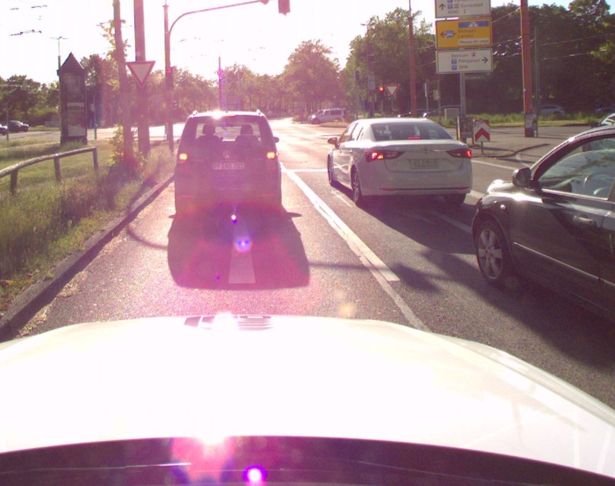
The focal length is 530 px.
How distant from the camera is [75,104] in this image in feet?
90.5

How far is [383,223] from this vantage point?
789 centimetres

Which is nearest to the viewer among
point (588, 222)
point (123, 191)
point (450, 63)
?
point (588, 222)

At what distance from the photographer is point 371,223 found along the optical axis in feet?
25.8

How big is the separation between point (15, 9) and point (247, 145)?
58.9ft

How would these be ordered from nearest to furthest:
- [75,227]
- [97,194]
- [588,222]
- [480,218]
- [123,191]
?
[588,222] → [480,218] → [75,227] → [97,194] → [123,191]

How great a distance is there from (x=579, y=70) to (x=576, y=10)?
11.4 m

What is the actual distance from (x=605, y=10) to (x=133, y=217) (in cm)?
7538

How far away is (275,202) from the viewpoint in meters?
8.66

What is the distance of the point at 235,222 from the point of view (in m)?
7.72

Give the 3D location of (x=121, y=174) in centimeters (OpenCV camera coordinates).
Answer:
(-408, -137, 1118)

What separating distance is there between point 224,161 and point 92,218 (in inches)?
83.9

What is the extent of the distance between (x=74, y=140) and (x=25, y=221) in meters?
20.8

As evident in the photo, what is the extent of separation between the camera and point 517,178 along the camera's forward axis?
456cm

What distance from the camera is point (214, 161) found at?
794cm

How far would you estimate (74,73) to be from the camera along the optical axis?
27087mm

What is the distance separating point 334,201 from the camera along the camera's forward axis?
9.48 m

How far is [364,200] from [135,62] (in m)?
8.01

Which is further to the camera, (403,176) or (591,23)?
(591,23)

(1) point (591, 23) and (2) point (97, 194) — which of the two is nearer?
(2) point (97, 194)

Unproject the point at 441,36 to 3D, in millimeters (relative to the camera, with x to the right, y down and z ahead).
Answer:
(5552, -8422, 22096)

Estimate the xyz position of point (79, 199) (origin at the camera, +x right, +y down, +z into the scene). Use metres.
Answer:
(-3.47, -0.59, 7.72)
